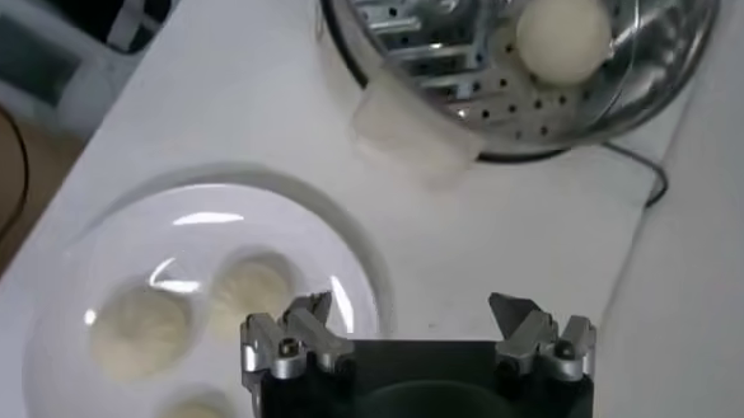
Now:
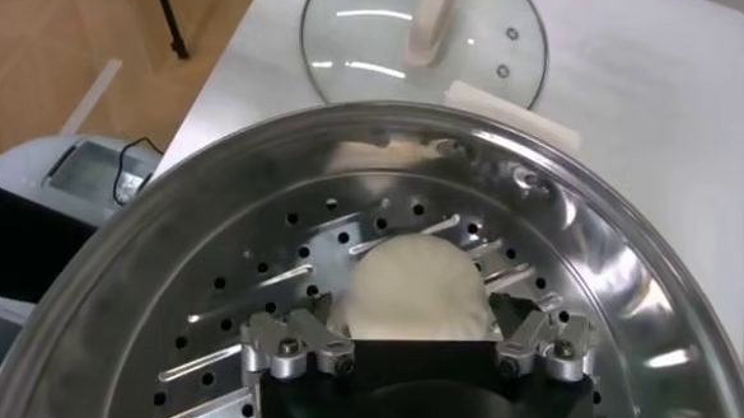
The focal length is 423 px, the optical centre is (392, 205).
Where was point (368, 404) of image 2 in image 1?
on the gripper
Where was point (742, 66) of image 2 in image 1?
out of view
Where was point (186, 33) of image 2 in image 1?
out of view
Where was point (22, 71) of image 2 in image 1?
out of view
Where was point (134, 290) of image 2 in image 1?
out of view
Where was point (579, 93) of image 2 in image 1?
out of view
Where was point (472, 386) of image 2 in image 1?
on the gripper
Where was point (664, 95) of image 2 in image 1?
out of view
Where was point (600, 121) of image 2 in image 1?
out of view
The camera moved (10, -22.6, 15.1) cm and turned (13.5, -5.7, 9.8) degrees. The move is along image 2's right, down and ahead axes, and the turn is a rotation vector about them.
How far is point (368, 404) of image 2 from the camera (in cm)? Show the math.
In image 1: it moves with the camera, so can't triangulate
Depth ≈ 13.1 cm
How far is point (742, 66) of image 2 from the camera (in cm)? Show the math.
In image 1: out of view, so can't triangulate
Depth ≈ 51.8 cm
